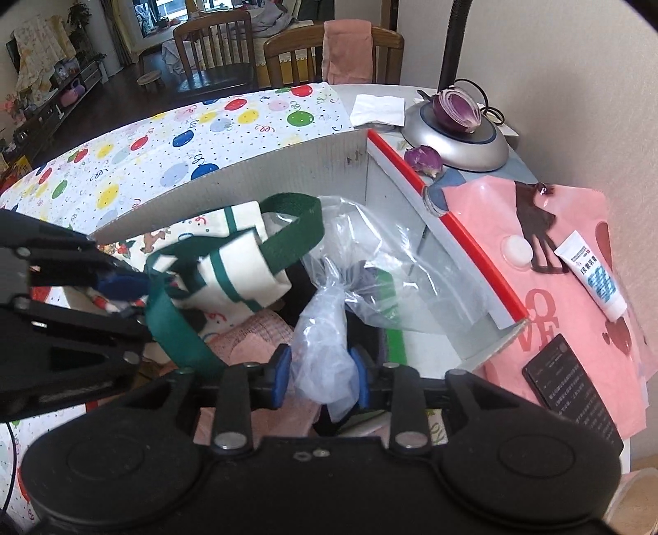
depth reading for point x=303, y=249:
0.167 m
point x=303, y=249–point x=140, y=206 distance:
0.149 m
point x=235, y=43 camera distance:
1.273 m
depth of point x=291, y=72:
1.526 m
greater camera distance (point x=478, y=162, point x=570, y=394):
Point x=478, y=162
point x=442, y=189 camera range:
0.345 m
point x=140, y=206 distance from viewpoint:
0.211 m
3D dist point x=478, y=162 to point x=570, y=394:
0.310 m
